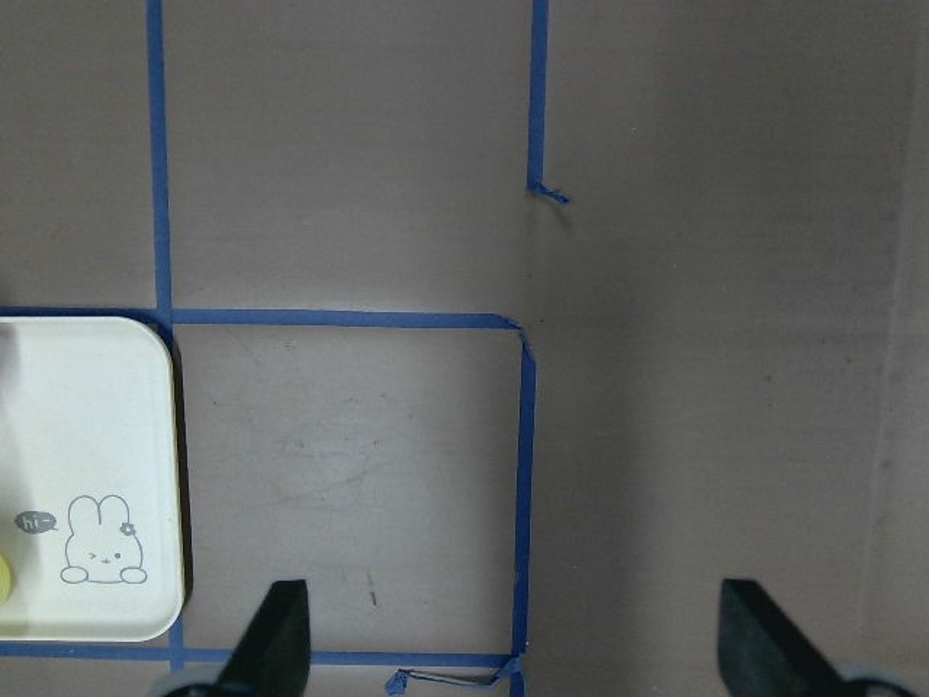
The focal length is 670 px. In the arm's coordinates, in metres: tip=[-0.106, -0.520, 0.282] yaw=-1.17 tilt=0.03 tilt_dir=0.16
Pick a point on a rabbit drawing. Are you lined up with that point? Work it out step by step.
Rabbit drawing: at (97, 540)
Going straight down, the gripper lands at: (487, 402)
Error right in the picture ~ -0.268 m
Error up in the picture ~ -0.092 m
Picture right, in the arm's axes = (cos(yaw), sin(yaw)) = (cos(-1.17), sin(-1.17)) = (0.390, -0.921)
Picture up, in the arm's axes = (-sin(yaw), cos(yaw)) = (0.921, 0.390)
Move = error right * picture right + error up * picture up = -0.268 * (0.390, -0.921) + (-0.092) * (0.921, 0.390) = (-0.189, 0.211) m
Target = tip + move = (-0.106, -0.520) + (-0.189, 0.211) = (-0.295, -0.309) m
Distance to move = sqrt((-0.189)**2 + 0.211**2) = 0.283 m
Lined up (within 0.02 m)? 0.283 >= 0.02, so no
